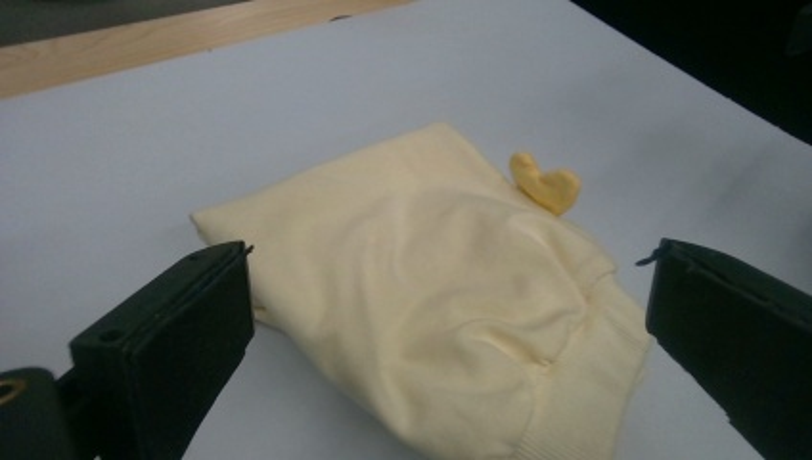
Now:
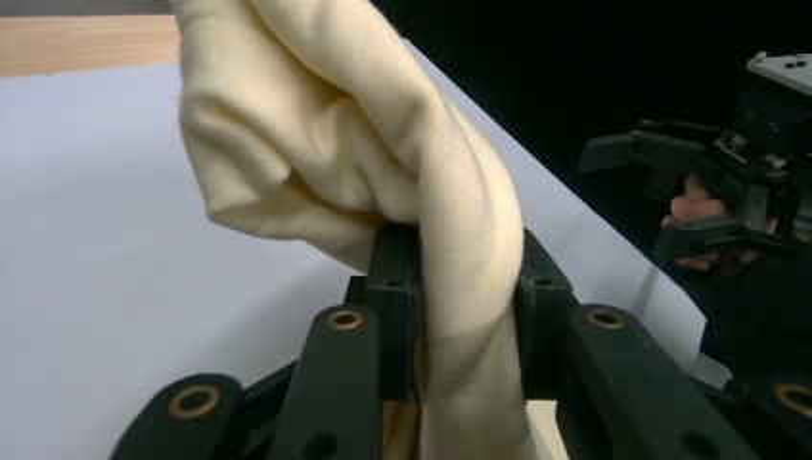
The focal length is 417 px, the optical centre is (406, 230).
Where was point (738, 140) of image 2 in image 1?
out of view
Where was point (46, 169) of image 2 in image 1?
[214, 126]
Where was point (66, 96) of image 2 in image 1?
[224, 66]
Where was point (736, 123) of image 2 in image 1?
out of view
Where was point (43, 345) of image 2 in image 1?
hidden
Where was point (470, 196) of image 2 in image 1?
moved
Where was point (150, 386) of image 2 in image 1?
hidden
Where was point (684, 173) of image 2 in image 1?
out of view
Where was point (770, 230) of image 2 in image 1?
out of view
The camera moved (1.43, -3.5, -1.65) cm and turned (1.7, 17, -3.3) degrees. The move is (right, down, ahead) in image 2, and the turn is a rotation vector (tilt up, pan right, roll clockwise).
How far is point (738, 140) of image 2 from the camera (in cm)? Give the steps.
Match in image 1: out of view, so can't triangulate
Estimated depth ≈ 27.7 cm
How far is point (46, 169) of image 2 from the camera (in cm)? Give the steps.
Match in image 1: (214, 126)
Lens distortion: small
With the camera's turn undone = (214, 126) rotated by (-1.7, -17, 3.3) degrees = (45, 101)
Parallax in y = 101 - 169 = -68 px
Pixels from centre = 101 - 230 = -129 px
Depth = (focal length · move down - pixels from centre · move ahead) / parallax = (417 · (-3.5) - (-129) · (-1.65)) / (-68) = (-1459.5 - 212.85) / (-68) = -1672.35 / (-68) = 24.6 cm
